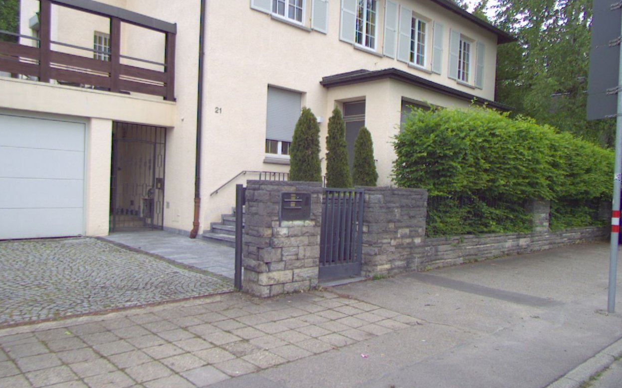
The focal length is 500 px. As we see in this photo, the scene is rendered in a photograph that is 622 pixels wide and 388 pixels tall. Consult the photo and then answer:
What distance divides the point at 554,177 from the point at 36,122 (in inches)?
462

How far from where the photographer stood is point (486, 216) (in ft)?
35.9

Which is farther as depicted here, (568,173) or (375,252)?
(568,173)

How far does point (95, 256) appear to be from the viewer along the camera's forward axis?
314 inches

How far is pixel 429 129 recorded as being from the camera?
9091mm

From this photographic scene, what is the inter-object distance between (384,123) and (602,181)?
6.68m

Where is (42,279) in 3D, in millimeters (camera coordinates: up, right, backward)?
(-1117, -3635, -6374)

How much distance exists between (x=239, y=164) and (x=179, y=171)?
147 centimetres

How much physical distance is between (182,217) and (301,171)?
3390mm

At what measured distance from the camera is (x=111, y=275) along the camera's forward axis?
6895mm

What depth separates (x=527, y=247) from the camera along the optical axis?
12.0 meters

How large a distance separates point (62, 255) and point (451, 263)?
6.95 m

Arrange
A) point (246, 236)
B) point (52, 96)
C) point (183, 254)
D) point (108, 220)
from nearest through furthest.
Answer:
point (246, 236)
point (183, 254)
point (52, 96)
point (108, 220)

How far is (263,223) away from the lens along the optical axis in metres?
6.14

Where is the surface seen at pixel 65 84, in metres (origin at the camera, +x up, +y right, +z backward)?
(2.55, -5.94, -11.49)

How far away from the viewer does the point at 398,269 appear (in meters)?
8.24

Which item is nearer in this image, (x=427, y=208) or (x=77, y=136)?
(x=427, y=208)

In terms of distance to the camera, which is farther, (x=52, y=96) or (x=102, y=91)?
(x=102, y=91)

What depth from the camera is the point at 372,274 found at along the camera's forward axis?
7797mm

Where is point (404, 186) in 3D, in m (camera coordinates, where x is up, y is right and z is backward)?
(0.13, 1.54, -8.45)

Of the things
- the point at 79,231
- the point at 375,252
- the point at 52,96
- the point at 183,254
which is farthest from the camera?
the point at 79,231

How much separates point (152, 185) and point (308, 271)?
6.84 m

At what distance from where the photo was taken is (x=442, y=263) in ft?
30.4
